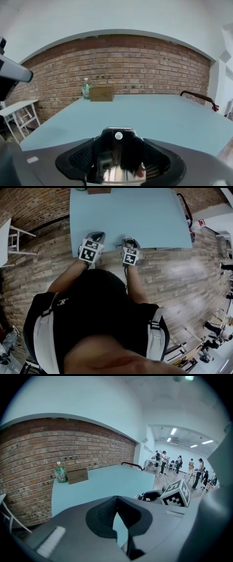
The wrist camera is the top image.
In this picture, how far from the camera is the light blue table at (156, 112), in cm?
37.3
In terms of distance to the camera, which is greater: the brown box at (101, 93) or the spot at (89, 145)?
brown box at (101, 93)
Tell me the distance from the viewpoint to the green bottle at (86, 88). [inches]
24.9
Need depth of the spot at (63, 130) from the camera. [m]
0.241
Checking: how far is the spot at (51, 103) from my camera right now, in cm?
84.6
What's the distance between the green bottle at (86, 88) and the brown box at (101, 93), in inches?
6.3
